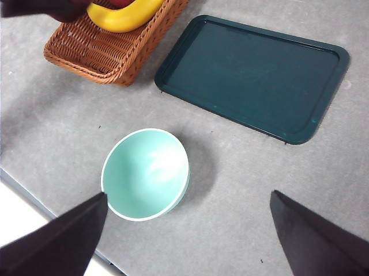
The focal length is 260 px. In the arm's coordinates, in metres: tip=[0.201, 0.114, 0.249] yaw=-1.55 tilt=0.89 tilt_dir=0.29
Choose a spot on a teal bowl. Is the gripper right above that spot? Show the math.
Teal bowl: at (144, 173)
Spot straight below the gripper: (247, 243)
Gap right in the image ≈ -0.141 m
Gap up in the image ≈ 0.100 m
Image right, in the arm's axes = (cos(yaw), sin(yaw)) = (cos(-1.55), sin(-1.55)) = (0.021, -1.000)
Image up, in the arm's axes = (-sin(yaw), cos(yaw)) = (1.000, 0.021)
Move = gap right × image right + gap up × image up = -0.141 × (0.021, -1.000) + 0.100 × (1.000, 0.021) = (0.097, 0.143) m
Goal = tip + move = (0.201, 0.114) + (0.097, 0.143) = (0.298, 0.257) m
Distance to move = √(0.097² + 0.143²) = 0.173 m
Lined up (within 0.02 m)? 0.173 ≥ 0.02, so no
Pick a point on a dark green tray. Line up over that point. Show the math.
Dark green tray: at (253, 77)
Spot straight below the gripper: (247, 243)
Gap right in the image ≈ 0.034 m
Gap up in the image ≈ 0.233 m
Image right, in the arm's axes = (cos(yaw), sin(yaw)) = (cos(-1.55), sin(-1.55)) = (0.021, -1.000)
Image up, in the arm's axes = (-sin(yaw), cos(yaw)) = (1.000, 0.021)
Move = gap right × image right + gap up × image up = 0.034 × (0.021, -1.000) + 0.233 × (1.000, 0.021) = (0.234, -0.029) m
Goal = tip + move = (0.201, 0.114) + (0.234, -0.029) = (0.435, 0.085) m
Distance to move = √(0.234² + (-0.029)²) = 0.236 m
Lined up before moving (within 0.02 m)? 0.236 ≥ 0.02, so no
